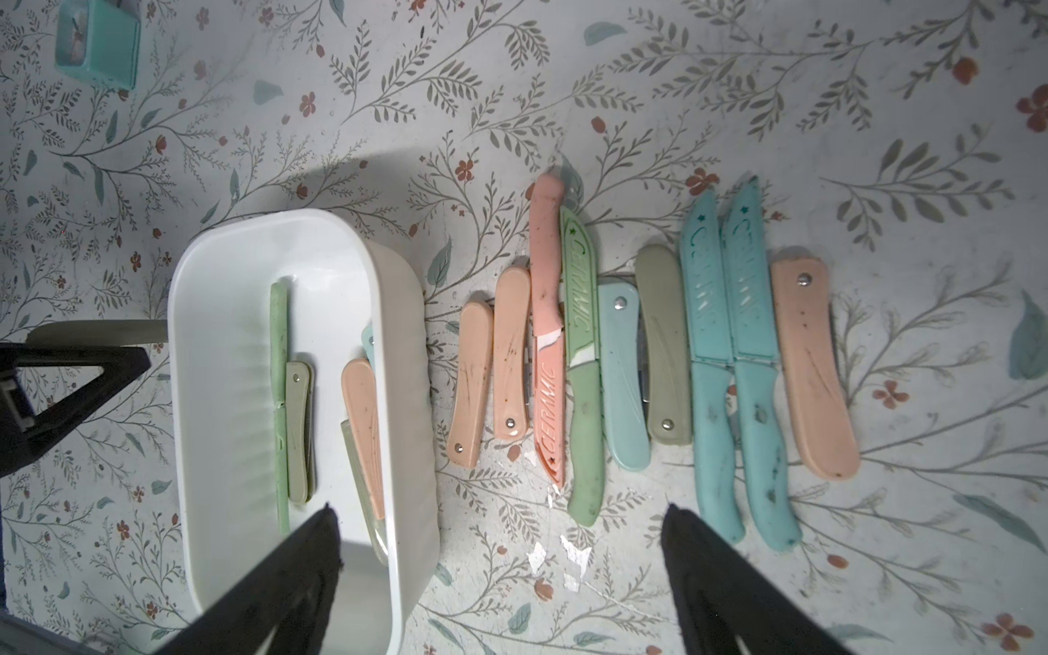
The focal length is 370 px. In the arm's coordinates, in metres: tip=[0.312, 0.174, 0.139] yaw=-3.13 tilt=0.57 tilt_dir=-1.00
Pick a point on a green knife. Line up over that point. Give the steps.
Green knife: pixel (580, 257)
Spot straight below the gripper: (578, 420)
Error right in the image ~ 0.001 m
Error up in the image ~ 0.086 m
Image right, in the arm's axes = (cos(yaw), sin(yaw)) = (cos(-3.13), sin(-3.13)) = (-1.000, -0.012)
Image up, in the arm's axes = (-sin(yaw), cos(yaw)) = (0.012, -1.000)
Move = error right * image right + error up * image up = 0.001 * (-1.000, -0.012) + 0.086 * (0.012, -1.000) = (0.000, -0.086) m
New position = tip + move = (0.312, 0.174) + (0.000, -0.086) = (0.312, 0.088) m
Distance to move = sqrt(0.000**2 + (-0.086)**2) = 0.086 m
Already lined up (within 0.02 m)? 0.086 >= 0.02, so no
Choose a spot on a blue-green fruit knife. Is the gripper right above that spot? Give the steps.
Blue-green fruit knife: pixel (755, 342)
Spot straight below the gripper: (578, 420)
Error right in the image ~ 0.086 m
Error up in the image ~ 0.042 m
Image right, in the arm's axes = (cos(yaw), sin(yaw)) = (cos(-3.13), sin(-3.13)) = (-1.000, -0.012)
Image up, in the arm's axes = (-sin(yaw), cos(yaw)) = (0.012, -1.000)
Move = error right * image right + error up * image up = 0.086 * (-1.000, -0.012) + 0.042 * (0.012, -1.000) = (-0.085, -0.043) m
New position = tip + move = (0.312, 0.174) + (-0.085, -0.043) = (0.227, 0.131) m
Distance to move = sqrt((-0.085)**2 + (-0.043)**2) = 0.095 m
Lined up (within 0.02 m)? 0.095 >= 0.02, so no
